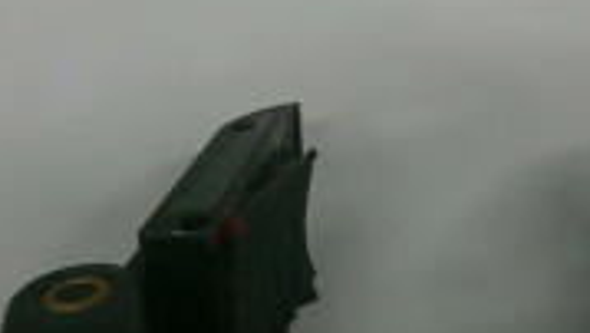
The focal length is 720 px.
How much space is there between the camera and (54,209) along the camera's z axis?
0.147m

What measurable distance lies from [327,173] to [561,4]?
0.210ft

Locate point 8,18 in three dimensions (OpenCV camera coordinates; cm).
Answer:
(-5.9, -3.2, 16.3)

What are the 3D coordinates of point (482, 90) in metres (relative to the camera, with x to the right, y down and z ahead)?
(0.039, -0.016, 0.145)

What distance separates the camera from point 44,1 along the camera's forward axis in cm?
16.3

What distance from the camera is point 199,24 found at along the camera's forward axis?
157 millimetres

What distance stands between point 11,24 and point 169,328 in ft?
0.344

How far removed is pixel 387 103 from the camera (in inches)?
5.77

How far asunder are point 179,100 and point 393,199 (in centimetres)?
4.8

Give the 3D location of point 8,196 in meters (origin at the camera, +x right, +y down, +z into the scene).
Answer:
(-0.054, 0.005, 0.149)

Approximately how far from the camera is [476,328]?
0.426 feet

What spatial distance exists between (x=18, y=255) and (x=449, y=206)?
0.082 metres

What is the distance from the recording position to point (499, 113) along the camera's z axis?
14.3 cm

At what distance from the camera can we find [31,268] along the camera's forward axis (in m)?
0.144

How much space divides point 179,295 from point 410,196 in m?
0.070

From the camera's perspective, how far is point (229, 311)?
79 mm

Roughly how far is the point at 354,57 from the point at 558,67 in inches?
1.71

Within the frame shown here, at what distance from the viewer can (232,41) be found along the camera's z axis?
6.11 inches
